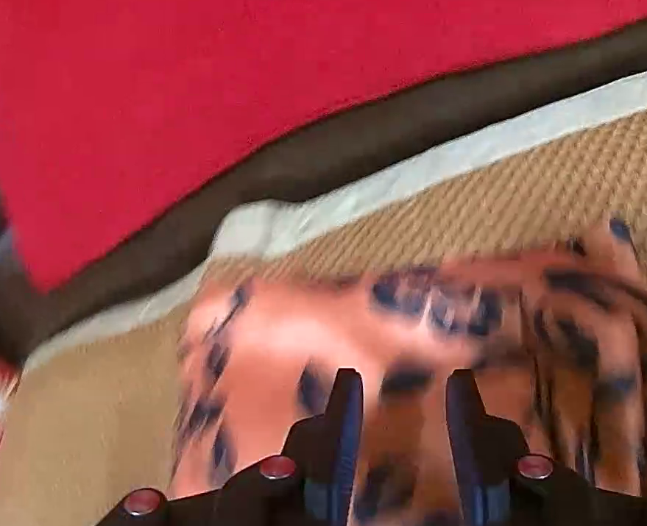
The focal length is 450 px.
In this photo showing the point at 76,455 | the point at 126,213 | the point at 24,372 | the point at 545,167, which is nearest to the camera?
the point at 545,167

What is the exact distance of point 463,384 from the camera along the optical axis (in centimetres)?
11.1

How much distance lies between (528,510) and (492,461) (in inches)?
0.53

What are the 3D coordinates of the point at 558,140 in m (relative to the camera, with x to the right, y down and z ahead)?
(0.154, -0.082, 0.268)

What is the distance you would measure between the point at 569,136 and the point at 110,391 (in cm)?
45.2

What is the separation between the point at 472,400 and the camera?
103 millimetres

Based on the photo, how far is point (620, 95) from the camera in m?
0.26

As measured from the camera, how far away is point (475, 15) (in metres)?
0.31

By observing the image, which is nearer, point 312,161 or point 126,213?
point 312,161

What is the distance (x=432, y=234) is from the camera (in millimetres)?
287

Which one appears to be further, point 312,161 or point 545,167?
point 312,161

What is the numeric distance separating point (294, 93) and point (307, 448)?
34.3 cm

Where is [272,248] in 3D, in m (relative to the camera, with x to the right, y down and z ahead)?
(-0.040, -0.011, 0.362)

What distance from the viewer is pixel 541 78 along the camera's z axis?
1.031 feet

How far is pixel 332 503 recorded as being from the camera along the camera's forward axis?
80 millimetres

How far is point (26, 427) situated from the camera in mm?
514

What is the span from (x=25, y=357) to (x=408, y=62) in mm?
796
